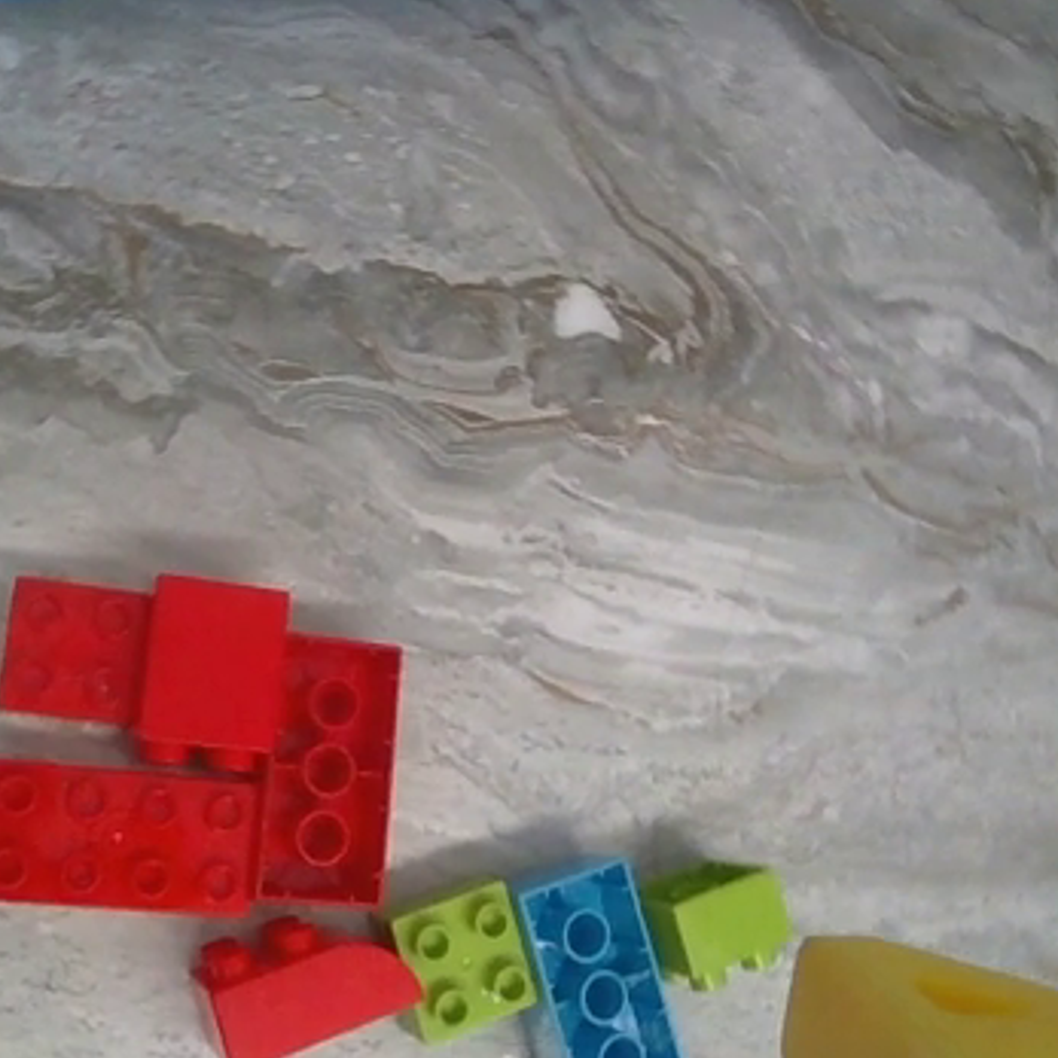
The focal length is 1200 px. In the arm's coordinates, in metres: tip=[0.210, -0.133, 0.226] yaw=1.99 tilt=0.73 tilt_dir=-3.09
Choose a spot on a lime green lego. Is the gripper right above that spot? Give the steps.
Lime green lego: at (458, 940)
Where the gripper would land: (127, 888)
Offset right in the picture ~ 0.081 m
Offset up in the picture ~ -0.014 m
Picture right, in the arm's axes = (cos(yaw), sin(yaw)) = (cos(1.99), sin(1.99)) = (-0.407, 0.913)
Picture up, in the arm's axes = (-sin(yaw), cos(yaw)) = (-0.913, -0.407)
Move = offset right * picture right + offset up * picture up = 0.081 * (-0.407, 0.913) + (-0.014) * (-0.913, -0.407) = (-0.020, 0.080) m
Target = tip + move = (0.210, -0.133) + (-0.020, 0.080) = (0.190, -0.053) m
Length of the move = sqrt((-0.020)**2 + 0.080**2) = 0.082 m
Lined up (within 0.02 m)? 0.082 >= 0.02, so no
